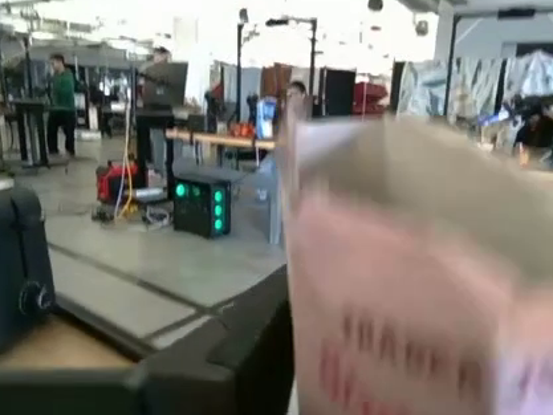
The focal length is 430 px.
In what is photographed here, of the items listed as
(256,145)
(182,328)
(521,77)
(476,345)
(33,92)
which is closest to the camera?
(476,345)

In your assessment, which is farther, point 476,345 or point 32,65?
point 32,65

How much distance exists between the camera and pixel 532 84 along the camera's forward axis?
3.575m

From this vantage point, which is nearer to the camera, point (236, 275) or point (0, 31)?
point (236, 275)

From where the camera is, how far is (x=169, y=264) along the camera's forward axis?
3.097 m

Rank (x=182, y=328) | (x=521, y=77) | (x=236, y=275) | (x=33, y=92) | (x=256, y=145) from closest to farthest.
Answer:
(x=182, y=328), (x=236, y=275), (x=256, y=145), (x=521, y=77), (x=33, y=92)

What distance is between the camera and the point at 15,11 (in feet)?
16.136

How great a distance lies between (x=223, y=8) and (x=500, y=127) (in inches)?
130.77

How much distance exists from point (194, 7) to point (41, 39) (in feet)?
5.497

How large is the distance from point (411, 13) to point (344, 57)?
0.932 meters

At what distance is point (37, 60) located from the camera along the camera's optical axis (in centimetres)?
502.5

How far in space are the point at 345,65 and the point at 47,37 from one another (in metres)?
3.285

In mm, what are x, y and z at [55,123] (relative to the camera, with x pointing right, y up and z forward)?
(-2481, 944, 5190)

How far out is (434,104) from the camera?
437.8 centimetres

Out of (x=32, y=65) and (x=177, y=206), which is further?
(x=32, y=65)

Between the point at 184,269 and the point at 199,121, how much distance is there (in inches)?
56.93

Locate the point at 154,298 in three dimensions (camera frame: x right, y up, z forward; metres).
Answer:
(-0.687, -0.525, 2.554)

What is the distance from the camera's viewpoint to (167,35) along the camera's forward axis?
499.3cm

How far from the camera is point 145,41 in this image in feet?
16.447

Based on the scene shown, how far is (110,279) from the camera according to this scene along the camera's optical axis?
2.838 m

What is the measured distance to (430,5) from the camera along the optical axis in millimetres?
4766

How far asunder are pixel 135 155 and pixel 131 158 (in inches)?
1.79

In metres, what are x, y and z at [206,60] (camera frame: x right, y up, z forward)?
(-0.727, 1.563, 4.703)
